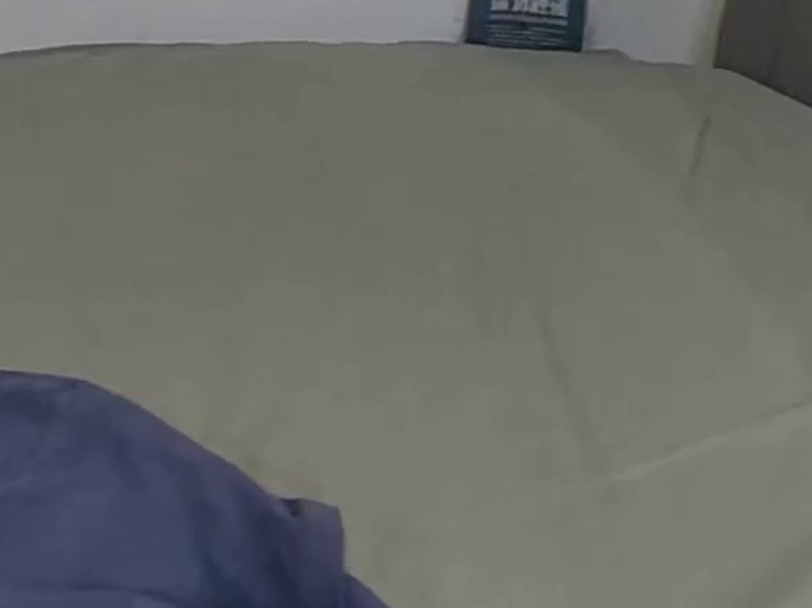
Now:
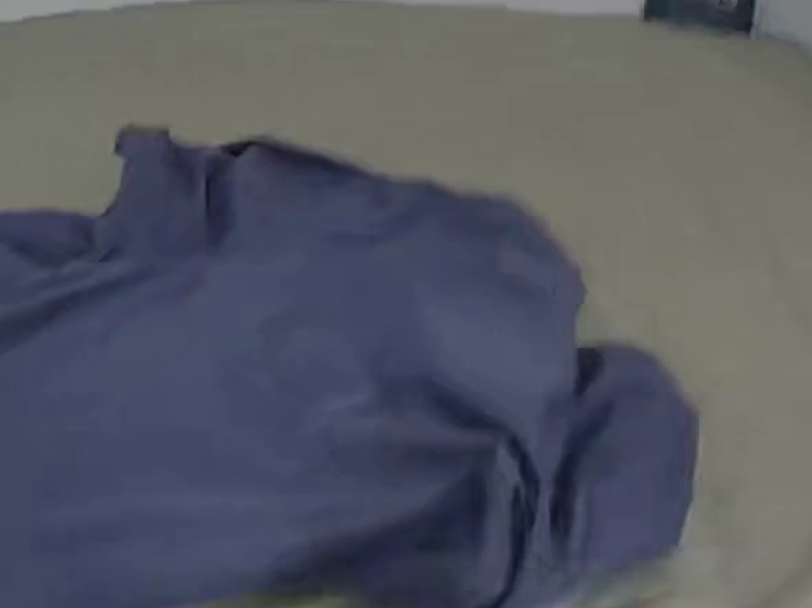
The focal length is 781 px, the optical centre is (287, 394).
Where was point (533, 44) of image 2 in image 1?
[328, 86]
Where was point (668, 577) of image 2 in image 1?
out of view
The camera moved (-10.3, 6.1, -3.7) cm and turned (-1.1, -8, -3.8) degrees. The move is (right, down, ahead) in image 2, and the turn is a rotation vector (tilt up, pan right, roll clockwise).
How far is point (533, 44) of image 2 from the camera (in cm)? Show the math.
Match in image 1: (328, 86)
Lens distortion: too large to triangulate
Depth: about 79.0 cm
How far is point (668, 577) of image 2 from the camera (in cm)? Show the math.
Match in image 1: out of view, so can't triangulate
Depth: about 28.0 cm
